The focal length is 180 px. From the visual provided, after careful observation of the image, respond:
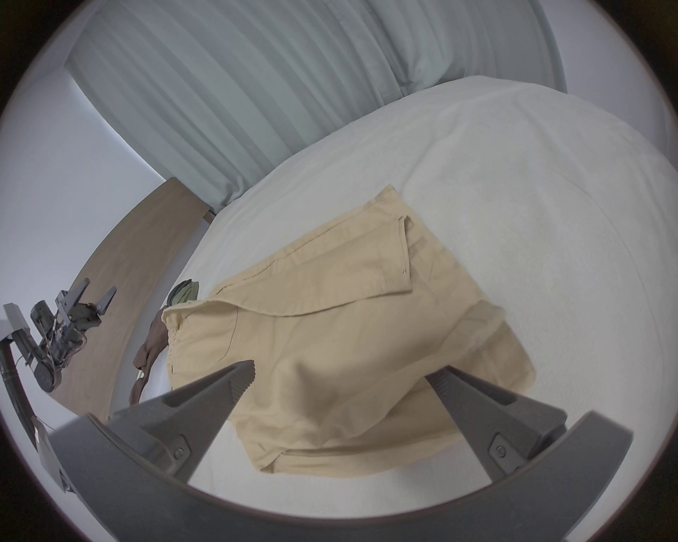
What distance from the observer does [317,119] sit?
0.844 metres

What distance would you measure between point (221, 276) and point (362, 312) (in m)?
0.407

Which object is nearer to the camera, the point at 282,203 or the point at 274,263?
the point at 274,263

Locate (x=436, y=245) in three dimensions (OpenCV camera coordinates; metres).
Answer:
(0.087, -0.023, 0.149)

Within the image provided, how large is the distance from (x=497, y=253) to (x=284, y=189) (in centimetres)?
58.6

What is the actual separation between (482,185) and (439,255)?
0.105 meters

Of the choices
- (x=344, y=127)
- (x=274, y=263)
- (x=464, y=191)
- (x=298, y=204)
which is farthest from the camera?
(x=344, y=127)

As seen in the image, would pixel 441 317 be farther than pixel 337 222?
No

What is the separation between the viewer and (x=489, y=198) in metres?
0.141

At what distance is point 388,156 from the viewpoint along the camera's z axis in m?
0.316

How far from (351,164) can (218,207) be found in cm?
122.3

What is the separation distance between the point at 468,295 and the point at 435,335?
38mm

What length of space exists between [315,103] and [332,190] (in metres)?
0.867

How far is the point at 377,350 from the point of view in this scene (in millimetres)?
122

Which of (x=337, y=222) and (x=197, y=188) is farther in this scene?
(x=197, y=188)

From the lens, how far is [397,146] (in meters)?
0.323

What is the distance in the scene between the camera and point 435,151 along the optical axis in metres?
0.241

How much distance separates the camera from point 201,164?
93.0cm

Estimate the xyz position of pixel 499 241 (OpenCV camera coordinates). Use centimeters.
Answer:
(12.9, -2.4, 11.7)

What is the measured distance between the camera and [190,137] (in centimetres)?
78.9

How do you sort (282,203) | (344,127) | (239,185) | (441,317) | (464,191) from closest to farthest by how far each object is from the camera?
(441,317) < (464,191) < (282,203) < (344,127) < (239,185)

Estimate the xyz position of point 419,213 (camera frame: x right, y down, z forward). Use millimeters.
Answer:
(86, -62, 181)

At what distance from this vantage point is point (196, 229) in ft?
3.492
